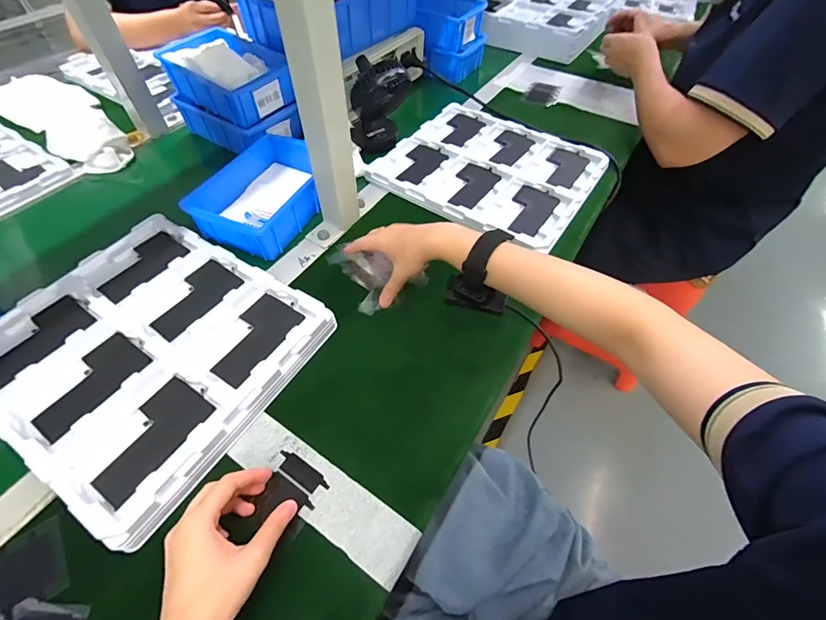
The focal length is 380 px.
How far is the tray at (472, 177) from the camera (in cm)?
63.1
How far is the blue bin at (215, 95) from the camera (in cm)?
63.2
